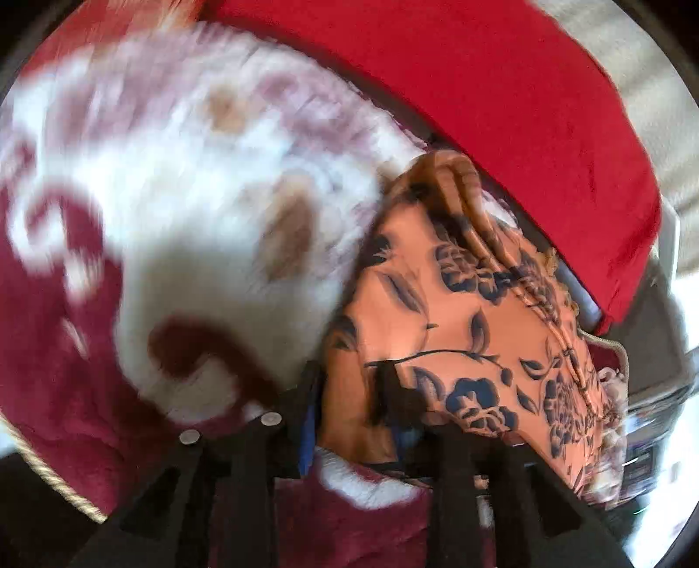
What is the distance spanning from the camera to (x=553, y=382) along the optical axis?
15.5cm

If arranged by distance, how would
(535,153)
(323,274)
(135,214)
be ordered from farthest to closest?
(535,153)
(323,274)
(135,214)

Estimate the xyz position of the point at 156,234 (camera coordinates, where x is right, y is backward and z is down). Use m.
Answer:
(-0.082, -0.092, -0.028)

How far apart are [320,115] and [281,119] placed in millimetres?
50

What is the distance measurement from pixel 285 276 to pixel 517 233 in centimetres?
23.2

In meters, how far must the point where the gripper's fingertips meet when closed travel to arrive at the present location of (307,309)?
0.036

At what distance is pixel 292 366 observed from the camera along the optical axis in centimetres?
11.8

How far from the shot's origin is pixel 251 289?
117 millimetres

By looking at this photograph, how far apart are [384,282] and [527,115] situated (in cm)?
47.2

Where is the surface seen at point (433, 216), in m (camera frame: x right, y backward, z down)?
(0.057, -0.168, -0.055)

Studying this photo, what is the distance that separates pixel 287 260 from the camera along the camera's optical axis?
0.134 meters

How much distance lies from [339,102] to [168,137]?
19.1 cm

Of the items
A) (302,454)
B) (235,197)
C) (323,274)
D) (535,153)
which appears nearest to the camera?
(302,454)

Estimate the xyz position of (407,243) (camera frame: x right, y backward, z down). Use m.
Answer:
(0.033, -0.147, -0.031)

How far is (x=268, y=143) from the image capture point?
147 mm

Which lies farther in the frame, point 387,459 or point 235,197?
point 235,197

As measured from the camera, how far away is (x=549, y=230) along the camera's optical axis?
1.285 feet

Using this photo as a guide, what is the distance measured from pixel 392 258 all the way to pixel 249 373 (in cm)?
8.9

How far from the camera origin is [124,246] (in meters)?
0.081

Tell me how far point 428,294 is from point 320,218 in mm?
77

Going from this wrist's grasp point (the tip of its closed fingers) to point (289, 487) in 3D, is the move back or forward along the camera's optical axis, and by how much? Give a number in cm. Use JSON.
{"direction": "back", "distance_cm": 4.0}

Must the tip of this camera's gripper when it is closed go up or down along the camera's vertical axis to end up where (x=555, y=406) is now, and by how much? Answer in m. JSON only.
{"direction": "down", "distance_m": 0.046}

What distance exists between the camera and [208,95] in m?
0.122

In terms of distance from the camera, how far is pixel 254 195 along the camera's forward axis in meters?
0.130

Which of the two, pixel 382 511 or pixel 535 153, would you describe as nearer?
pixel 382 511

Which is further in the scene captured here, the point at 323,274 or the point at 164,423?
the point at 323,274

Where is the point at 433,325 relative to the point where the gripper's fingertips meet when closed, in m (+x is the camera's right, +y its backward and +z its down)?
(0.044, -0.002, -0.022)
